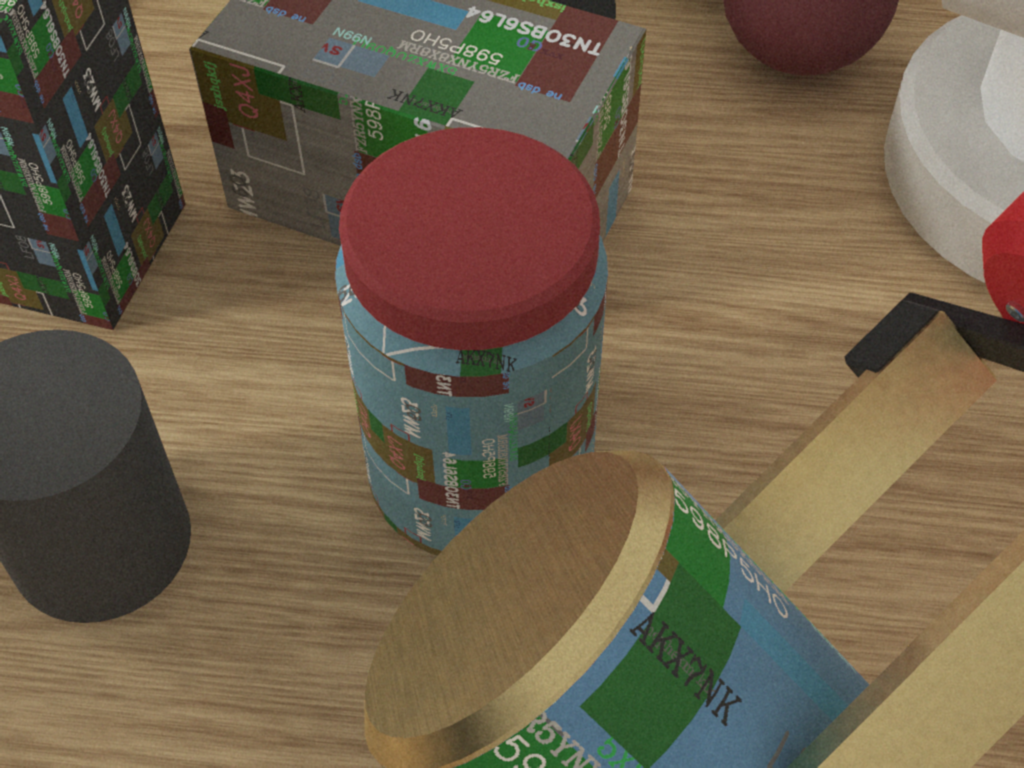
Which is the more faraway one, the box at pixel (x=405, y=81) or the cylinder at pixel (x=83, y=480)?
[1] the box [2] the cylinder
-> 1
Going by depth from the camera, is the jar at pixel (x=469, y=321) the nearer one relative to the point at (x=281, y=320)?
[1] No [2] Yes
-> 2
Estimate the camera's range to the point at (x=909, y=309).
[1] 20.2 cm [2] 31.9 cm
-> 2
which is nearer, the point at (x=583, y=50) or the point at (x=527, y=242)
[1] the point at (x=527, y=242) [2] the point at (x=583, y=50)
-> 1
Is the camera closer to the point at (x=163, y=109) than to the point at (x=224, y=78)?
[1] Yes [2] No
-> 2
